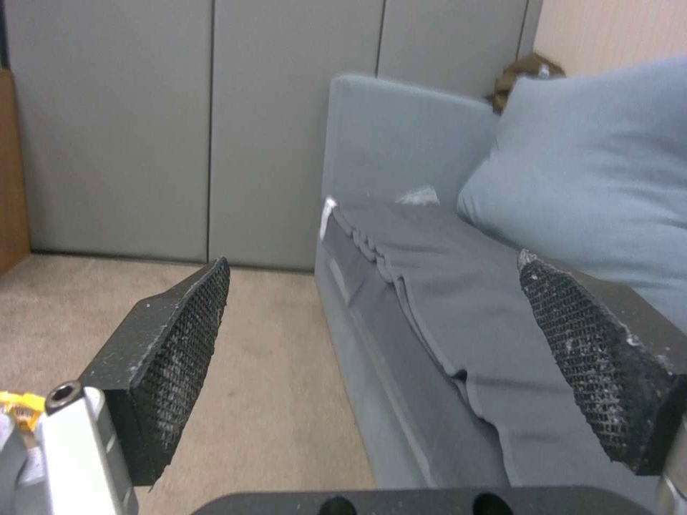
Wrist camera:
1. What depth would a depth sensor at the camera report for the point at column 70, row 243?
1.166 metres
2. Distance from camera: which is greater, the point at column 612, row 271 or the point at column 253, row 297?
The point at column 253, row 297
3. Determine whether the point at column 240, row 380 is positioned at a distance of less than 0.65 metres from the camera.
No
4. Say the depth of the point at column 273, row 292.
1.210 metres
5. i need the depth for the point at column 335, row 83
1.062 metres
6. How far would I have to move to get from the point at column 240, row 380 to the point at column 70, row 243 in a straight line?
0.798 metres
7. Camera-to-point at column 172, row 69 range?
1.056 metres
